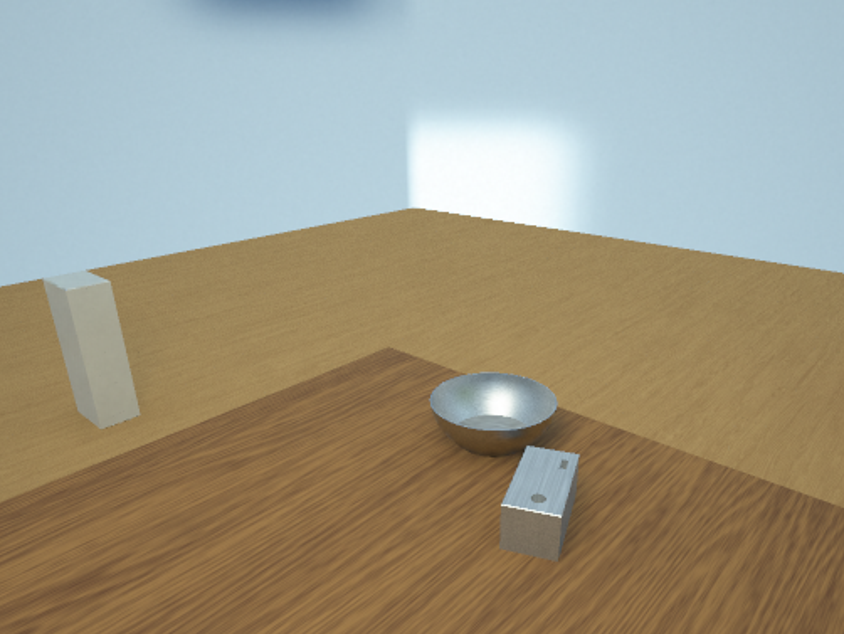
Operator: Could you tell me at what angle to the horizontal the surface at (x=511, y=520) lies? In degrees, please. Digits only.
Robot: 90
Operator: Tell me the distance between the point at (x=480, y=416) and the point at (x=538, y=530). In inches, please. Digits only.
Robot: 7.2
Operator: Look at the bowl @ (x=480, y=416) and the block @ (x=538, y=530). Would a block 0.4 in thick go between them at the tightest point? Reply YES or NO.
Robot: YES
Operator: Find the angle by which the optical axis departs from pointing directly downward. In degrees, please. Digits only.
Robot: 71
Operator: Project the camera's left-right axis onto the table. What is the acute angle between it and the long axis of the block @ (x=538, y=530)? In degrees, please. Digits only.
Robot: 69
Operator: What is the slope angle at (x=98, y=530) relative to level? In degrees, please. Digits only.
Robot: 0
